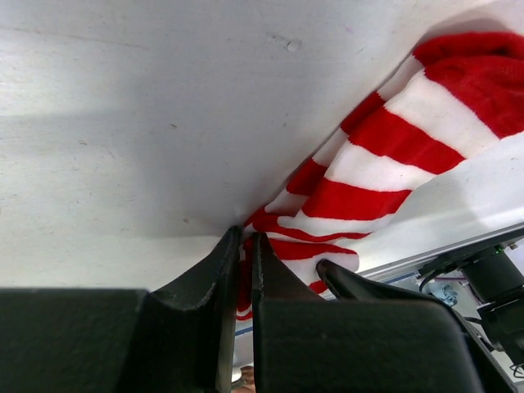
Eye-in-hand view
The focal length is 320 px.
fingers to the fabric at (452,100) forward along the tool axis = 6mm
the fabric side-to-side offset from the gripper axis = right 66mm
